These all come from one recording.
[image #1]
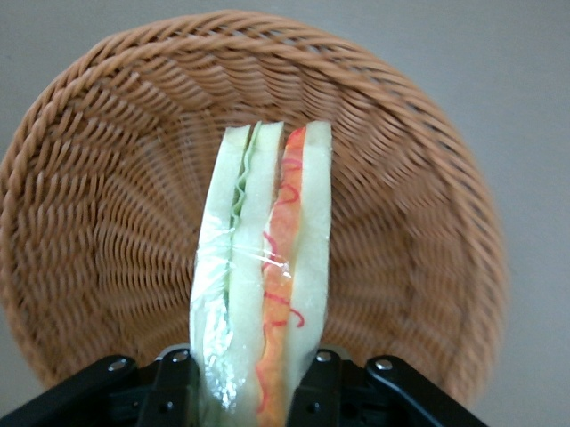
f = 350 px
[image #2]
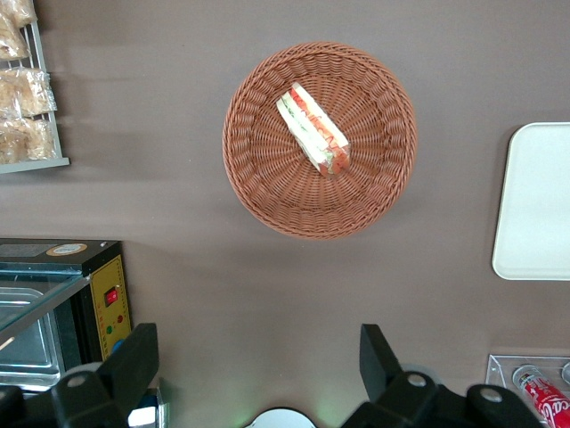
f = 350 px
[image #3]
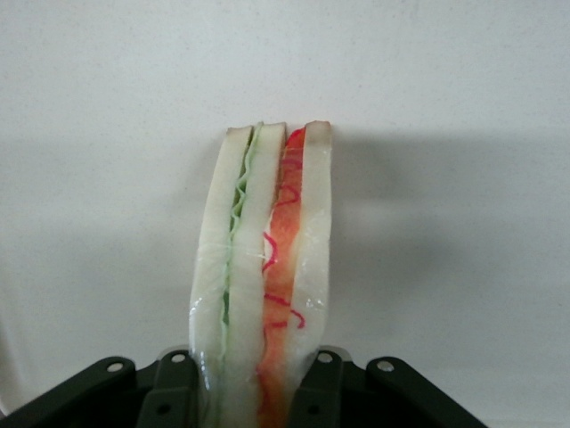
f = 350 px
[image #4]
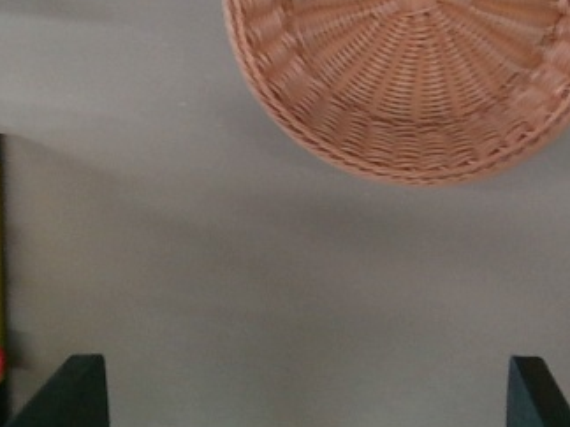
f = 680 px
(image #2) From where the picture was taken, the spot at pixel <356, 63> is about 0.496 meters away.
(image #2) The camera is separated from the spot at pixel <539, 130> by 0.547 meters.
